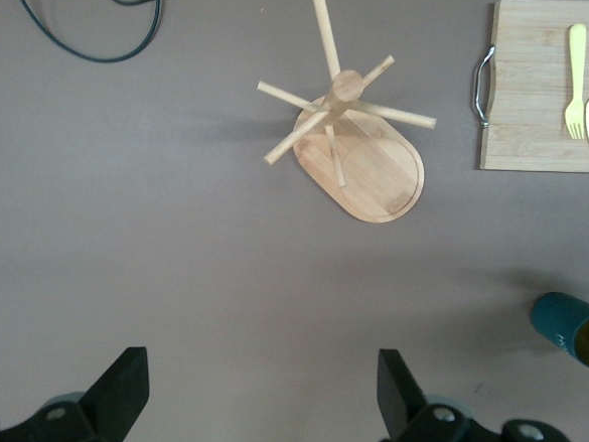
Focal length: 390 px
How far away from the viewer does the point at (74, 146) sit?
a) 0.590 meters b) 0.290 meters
a
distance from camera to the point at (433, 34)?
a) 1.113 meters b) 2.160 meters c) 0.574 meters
c
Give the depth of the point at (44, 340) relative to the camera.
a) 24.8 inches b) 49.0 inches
a
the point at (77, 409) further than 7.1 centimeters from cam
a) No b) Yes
b
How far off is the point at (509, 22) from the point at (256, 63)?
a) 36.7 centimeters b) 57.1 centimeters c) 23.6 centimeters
a
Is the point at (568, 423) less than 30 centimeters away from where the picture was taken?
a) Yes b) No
b
